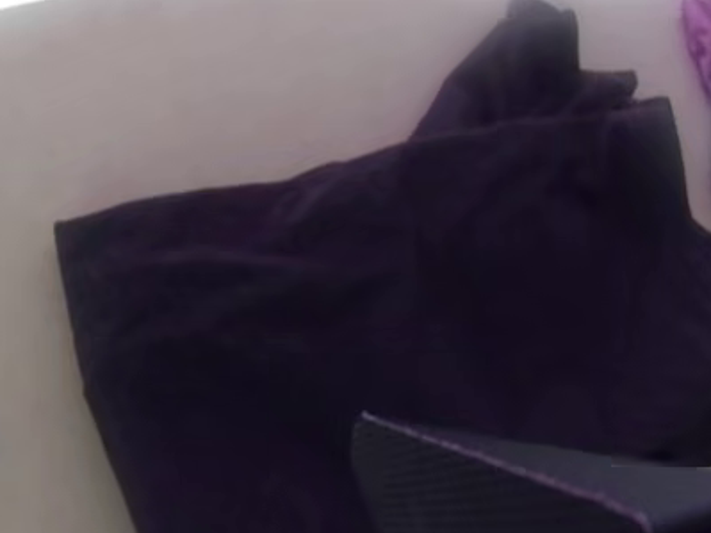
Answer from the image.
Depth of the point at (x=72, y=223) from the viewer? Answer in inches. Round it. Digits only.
9
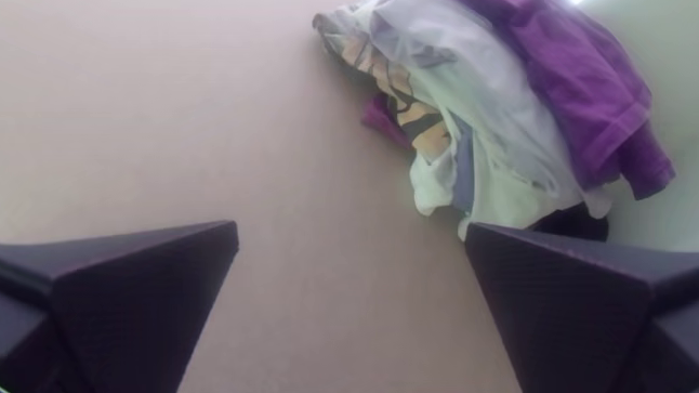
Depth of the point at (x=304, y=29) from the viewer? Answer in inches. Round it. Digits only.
15
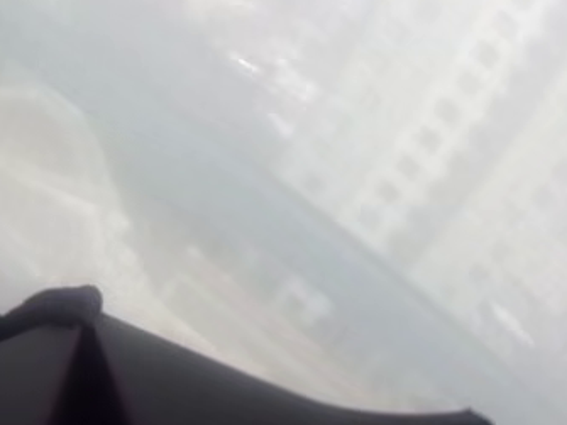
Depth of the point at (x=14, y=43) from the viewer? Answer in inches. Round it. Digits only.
26
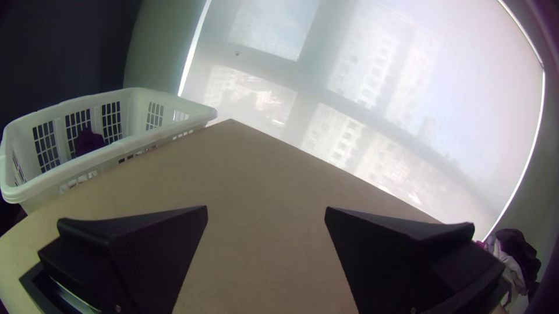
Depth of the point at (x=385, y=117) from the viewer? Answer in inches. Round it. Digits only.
25
